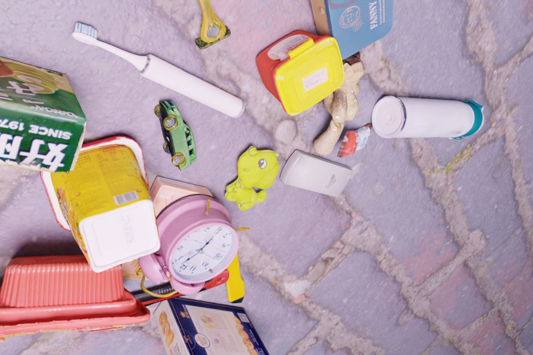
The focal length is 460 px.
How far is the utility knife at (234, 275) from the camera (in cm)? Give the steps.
Edge pixels: (234, 258), (241, 301)
Actual size across the line of sight ≈ 7.2 cm
Size in pixels = √((241 − 234)² + (301 − 258)²) = 44 px
Distance = focal length × actual size ÷ size in pixels = 460 × 7.2 ÷ 44 = 75.3 cm
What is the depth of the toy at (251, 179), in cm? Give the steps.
Edge pixels: (267, 149), (241, 210)
Actual size across the line of sight ≈ 9.7 cm
Size in pixels = √((267 − 241)² + (210 − 149)²) = 66 px
Distance = focal length × actual size ÷ size in pixels = 460 × 9.7 ÷ 66 = 67.6 cm
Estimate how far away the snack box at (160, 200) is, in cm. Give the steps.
Edge pixels: (202, 186), (123, 277)
Actual size across the line of sight ≈ 16.9 cm
Size in pixels = √((202 − 123)² + (277 − 186)²) = 121 px
Distance = focal length × actual size ÷ size in pixels = 460 × 16.9 ÷ 121 = 64.2 cm
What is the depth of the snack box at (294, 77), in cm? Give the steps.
Edge pixels: (265, 86), (337, 42)
Actual size across the line of sight ≈ 10.6 cm
Size in pixels = √((337 − 265)² + (86 − 42)²) = 84 px
Distance = focal length × actual size ÷ size in pixels = 460 × 10.6 ÷ 84 = 58.0 cm
